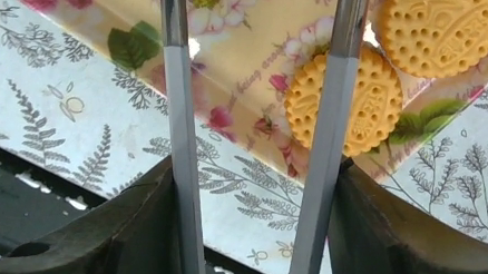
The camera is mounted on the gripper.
Camera-to-golden cookie at <442, 12> range? Tell me briefly. It's roughly 0.177 metres from the lens.
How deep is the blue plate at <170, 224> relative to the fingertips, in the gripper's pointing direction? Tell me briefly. I don't see a blue plate.
